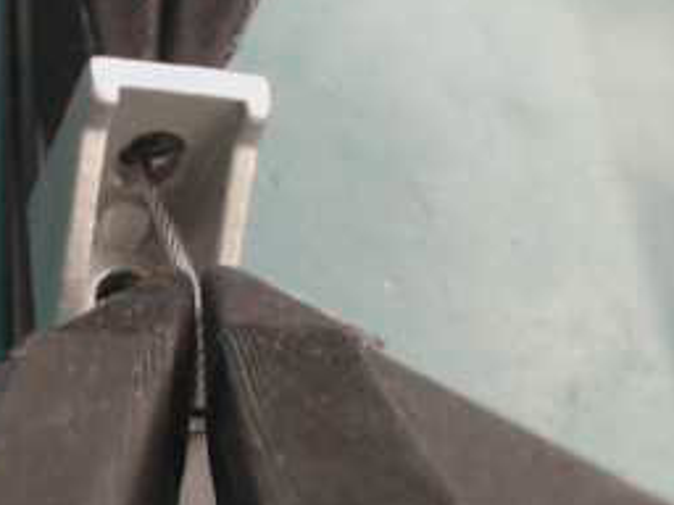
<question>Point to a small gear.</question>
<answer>Small gear not found.</answer>
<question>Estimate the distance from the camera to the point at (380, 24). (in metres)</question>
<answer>0.278 m.</answer>
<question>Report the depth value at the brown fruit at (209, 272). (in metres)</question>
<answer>Brown fruit not found.</answer>
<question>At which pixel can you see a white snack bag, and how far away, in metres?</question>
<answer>Not in view.</answer>
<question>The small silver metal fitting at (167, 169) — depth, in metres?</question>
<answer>0.177 m.</answer>
